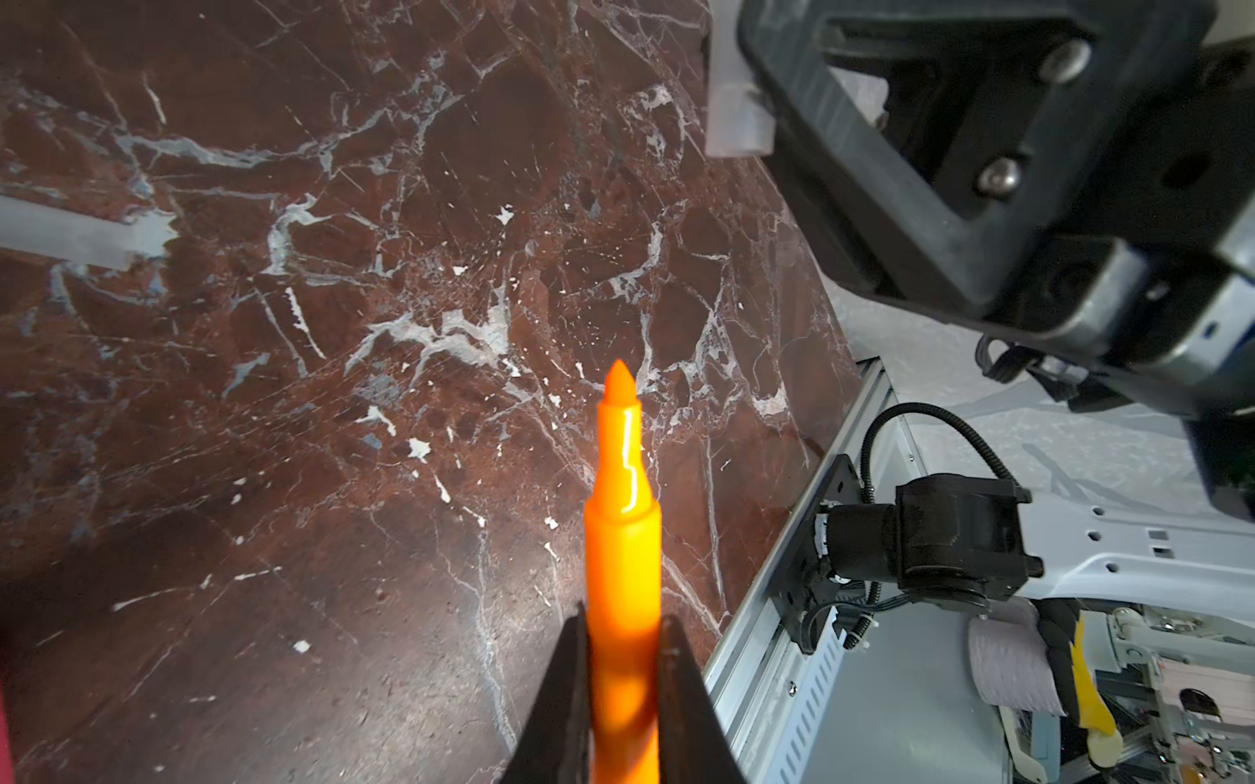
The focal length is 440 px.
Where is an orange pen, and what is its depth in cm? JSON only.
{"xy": [621, 510], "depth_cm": 7.4}
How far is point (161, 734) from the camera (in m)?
0.14
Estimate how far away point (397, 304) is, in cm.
22.1
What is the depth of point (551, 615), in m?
0.24
